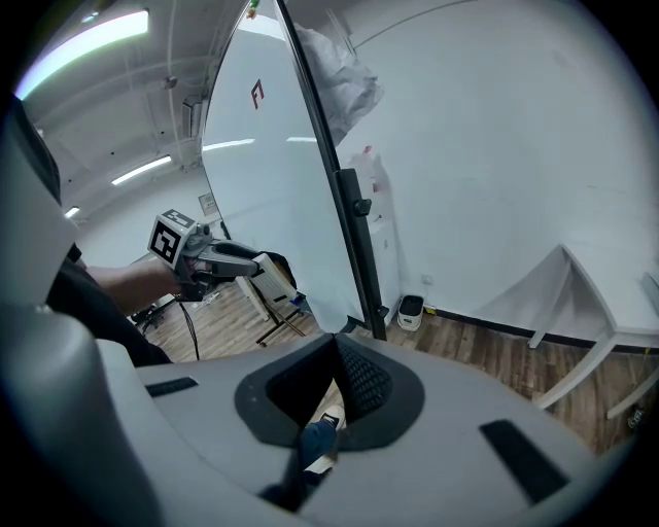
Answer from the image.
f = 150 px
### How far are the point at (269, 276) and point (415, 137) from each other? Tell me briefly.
42.4 inches or so.

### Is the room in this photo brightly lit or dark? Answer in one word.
Bright

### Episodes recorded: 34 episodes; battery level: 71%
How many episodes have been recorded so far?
34 episodes

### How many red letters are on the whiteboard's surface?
Just one

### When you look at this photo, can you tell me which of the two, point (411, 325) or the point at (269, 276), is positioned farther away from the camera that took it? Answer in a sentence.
Point (411, 325) is farther.

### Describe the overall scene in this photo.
A wide-angle view shows an indoor room with white walls, a wood-look floor and a large whiteboard in a dark frame. On the left, a person's arm reaches out beside a handheld device with a black-and-white marker cube on it. A white table stands on the right, and part of the grey gripper fills the bottom of the view.

